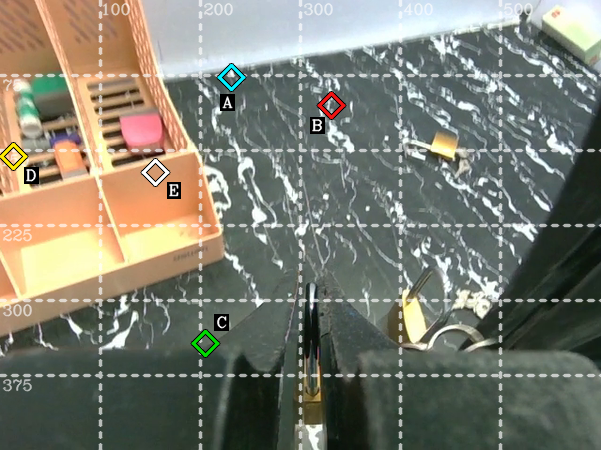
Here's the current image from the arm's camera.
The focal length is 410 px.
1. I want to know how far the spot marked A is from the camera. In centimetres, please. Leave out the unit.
57.1
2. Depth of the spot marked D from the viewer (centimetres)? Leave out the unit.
44.0
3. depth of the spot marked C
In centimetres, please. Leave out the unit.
35.0
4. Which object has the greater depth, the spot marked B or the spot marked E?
spot marked B
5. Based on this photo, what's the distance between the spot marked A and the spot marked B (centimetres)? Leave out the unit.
14.6
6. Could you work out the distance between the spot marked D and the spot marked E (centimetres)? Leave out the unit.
19.9
